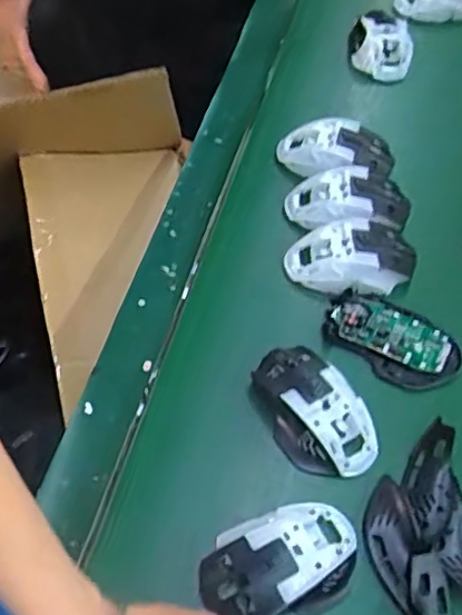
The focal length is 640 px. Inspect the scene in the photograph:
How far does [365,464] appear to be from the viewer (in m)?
0.507

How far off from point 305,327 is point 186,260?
127 mm

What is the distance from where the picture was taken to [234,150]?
26.78 inches

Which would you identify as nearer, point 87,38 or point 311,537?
point 311,537

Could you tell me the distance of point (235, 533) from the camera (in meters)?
0.457

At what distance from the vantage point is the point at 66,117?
1.989ft

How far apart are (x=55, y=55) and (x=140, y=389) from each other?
2.766 feet

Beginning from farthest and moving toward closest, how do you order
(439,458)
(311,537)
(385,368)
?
(385,368) → (439,458) → (311,537)

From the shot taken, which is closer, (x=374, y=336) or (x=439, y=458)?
(x=439, y=458)

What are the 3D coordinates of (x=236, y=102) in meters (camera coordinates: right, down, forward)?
(0.004, -0.224, 0.718)

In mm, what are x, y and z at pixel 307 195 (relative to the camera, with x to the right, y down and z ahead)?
(74, -111, 653)

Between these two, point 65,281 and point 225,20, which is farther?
point 225,20

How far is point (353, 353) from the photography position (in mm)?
569

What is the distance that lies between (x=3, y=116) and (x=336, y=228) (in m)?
0.319

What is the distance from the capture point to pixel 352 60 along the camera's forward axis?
775 mm

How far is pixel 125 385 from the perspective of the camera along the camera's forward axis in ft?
1.763

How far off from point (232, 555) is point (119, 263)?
0.339 meters

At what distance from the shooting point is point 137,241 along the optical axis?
689 millimetres

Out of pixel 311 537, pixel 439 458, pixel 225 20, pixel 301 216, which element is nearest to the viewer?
pixel 311 537

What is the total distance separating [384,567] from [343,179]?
0.350m

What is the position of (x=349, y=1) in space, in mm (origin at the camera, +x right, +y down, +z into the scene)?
(175, -461, 1009)

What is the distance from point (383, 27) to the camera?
76.8 cm

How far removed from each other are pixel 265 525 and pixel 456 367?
0.217m
